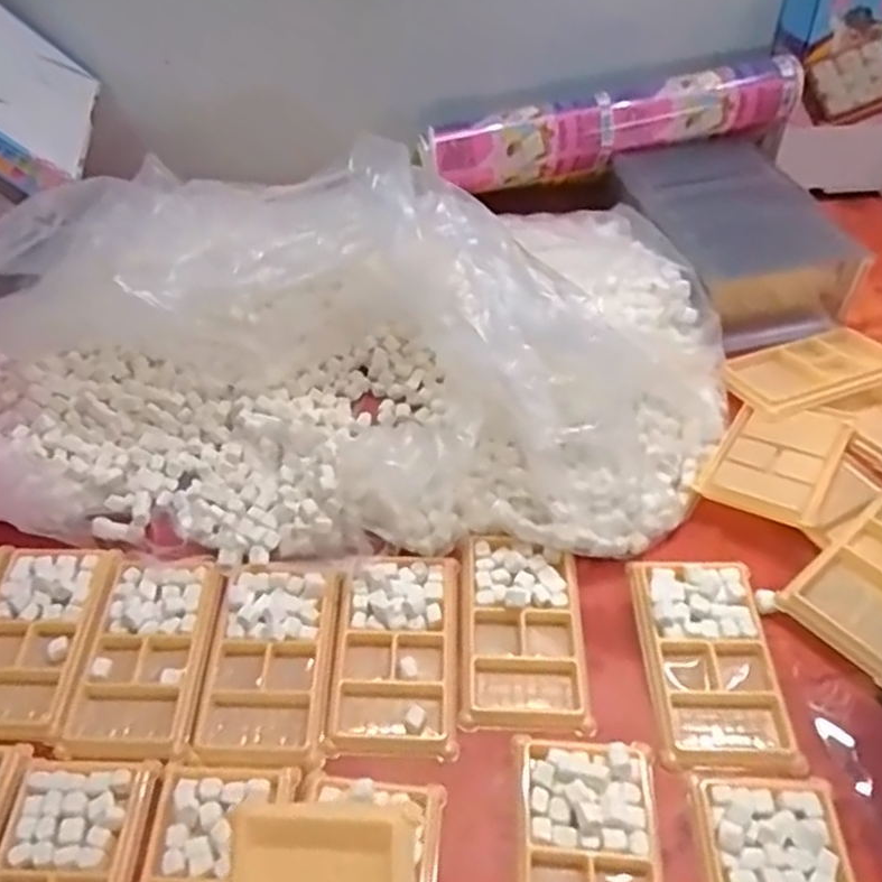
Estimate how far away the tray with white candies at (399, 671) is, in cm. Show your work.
Endpoints: (391, 558), (391, 755)
Physical size ~ 12.7 cm
Size in the image = 755 - 558 = 197 px
Focal length ~ 790 px
Depth = focal length * physical size / size in the image = 790 * 12.7 / 197 = 50.9 cm
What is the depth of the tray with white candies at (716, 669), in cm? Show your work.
Endpoints: (694, 561), (734, 771)
Physical size ~ 13.5 cm
Size in the image = sqrt((734 - 694)**2 + (771 - 561)**2) = 214 px
Depth = focal length * physical size / size in the image = 790 * 13.5 / 214 = 49.8 cm
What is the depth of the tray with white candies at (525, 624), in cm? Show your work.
Endpoints: (528, 543), (529, 733)
Physical size ~ 12.5 cm
Size in the image = sqrt((529 - 528)**2 + (733 - 543)**2) = 190 px
Depth = focal length * physical size / size in the image = 790 * 12.5 / 190 = 52.0 cm
